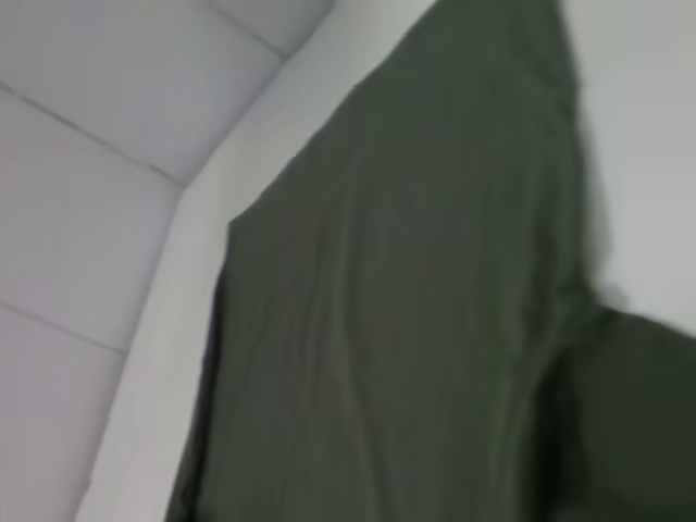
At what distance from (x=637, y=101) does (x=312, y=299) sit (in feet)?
1.040

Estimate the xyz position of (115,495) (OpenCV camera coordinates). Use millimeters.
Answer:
(-294, 286, 821)

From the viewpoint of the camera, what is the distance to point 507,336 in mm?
354

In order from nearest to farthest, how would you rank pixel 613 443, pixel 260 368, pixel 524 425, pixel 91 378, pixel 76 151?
1. pixel 613 443
2. pixel 524 425
3. pixel 260 368
4. pixel 91 378
5. pixel 76 151

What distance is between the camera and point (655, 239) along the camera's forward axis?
31.3 cm

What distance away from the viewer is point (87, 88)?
3.748ft

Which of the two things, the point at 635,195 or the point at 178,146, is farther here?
the point at 178,146

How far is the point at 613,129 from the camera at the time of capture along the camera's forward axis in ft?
1.209

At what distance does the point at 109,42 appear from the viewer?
1.067 meters

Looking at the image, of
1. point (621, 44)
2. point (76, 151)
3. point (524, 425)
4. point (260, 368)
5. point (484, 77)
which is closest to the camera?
point (524, 425)

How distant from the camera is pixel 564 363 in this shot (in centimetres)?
31.4

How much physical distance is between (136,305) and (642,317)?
1.010 metres

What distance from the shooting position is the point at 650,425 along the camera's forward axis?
0.266m

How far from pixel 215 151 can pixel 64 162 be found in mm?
264

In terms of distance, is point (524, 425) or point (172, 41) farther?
point (172, 41)

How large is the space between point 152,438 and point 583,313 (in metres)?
0.622

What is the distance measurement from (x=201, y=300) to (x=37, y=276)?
360 mm

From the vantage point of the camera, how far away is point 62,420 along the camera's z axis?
3.271 ft

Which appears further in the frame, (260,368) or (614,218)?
(260,368)

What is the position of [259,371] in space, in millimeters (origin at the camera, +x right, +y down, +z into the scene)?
(-88, 100, 612)

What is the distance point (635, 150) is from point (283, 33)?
790 millimetres

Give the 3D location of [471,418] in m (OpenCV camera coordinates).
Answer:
(0.062, 0.081, 0.349)

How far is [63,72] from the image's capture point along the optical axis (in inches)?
44.00
